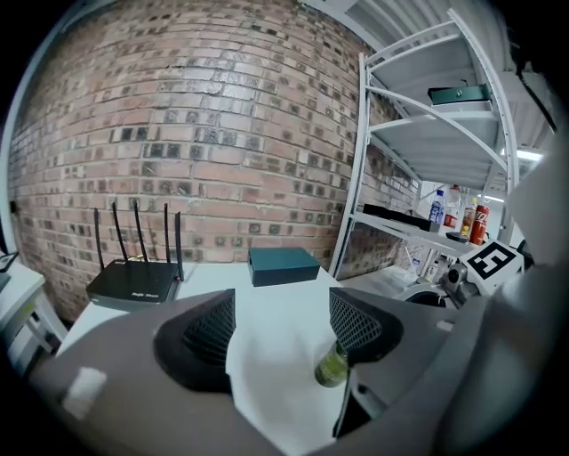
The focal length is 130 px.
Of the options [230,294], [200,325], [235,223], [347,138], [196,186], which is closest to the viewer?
[200,325]

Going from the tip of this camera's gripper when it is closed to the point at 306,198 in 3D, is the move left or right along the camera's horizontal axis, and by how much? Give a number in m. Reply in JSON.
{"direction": "right", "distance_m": 0.084}

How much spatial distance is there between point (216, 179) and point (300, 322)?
49.4 centimetres

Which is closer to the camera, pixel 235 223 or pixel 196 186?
pixel 196 186

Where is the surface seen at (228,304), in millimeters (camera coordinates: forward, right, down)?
(80, -38, 53)

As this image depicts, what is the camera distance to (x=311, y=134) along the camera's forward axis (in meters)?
0.480

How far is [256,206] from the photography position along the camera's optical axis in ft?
1.583

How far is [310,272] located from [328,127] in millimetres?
603

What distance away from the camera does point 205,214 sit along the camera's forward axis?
0.424m

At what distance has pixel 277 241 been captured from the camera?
554 millimetres

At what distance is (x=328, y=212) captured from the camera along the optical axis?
2.009 ft

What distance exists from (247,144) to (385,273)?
4.146 feet

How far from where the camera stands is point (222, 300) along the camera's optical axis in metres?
0.073

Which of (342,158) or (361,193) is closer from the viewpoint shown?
(342,158)

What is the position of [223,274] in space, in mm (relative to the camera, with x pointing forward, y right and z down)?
(423, -207, 169)

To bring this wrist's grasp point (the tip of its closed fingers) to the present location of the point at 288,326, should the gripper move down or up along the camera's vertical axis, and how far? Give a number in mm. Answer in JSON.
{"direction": "down", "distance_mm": 190}

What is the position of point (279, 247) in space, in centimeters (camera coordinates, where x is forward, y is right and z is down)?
(56.6, -1.9, 9.2)

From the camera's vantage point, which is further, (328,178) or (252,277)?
(328,178)

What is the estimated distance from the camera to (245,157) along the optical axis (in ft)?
1.384

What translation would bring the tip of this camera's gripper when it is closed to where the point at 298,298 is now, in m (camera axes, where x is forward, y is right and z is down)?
(0.269, 0.035, 0.170)

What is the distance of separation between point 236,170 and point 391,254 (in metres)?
1.344

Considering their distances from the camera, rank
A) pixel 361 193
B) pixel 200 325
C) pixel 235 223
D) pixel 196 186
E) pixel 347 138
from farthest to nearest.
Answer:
pixel 361 193 > pixel 347 138 > pixel 235 223 > pixel 196 186 > pixel 200 325

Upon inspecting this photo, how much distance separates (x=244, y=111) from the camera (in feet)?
1.221

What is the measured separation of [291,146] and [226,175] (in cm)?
26.1

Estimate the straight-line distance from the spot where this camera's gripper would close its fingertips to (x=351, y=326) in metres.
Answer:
0.060

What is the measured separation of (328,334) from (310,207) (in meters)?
0.457

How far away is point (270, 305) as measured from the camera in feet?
1.111
